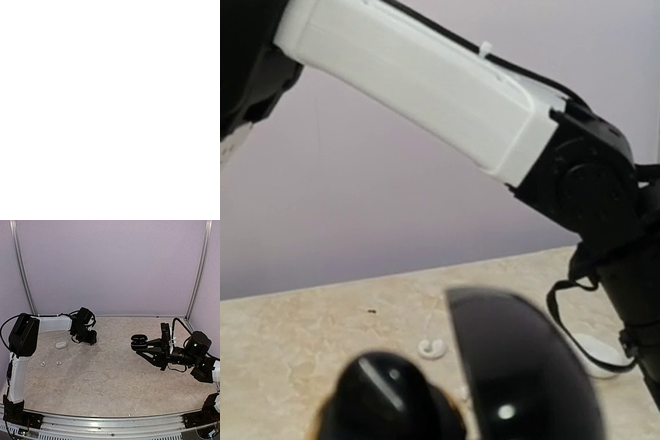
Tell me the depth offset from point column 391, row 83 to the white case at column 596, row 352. Approximately 10.2 in.
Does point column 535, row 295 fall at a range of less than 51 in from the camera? Yep.
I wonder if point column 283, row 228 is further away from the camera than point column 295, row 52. Yep.
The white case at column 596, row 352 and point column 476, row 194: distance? Approximately 12.6 in.
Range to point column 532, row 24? Approximately 31.8 in.
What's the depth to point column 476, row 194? Approximately 34.1 in.
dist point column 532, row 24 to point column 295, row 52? Approximately 20.5 in.
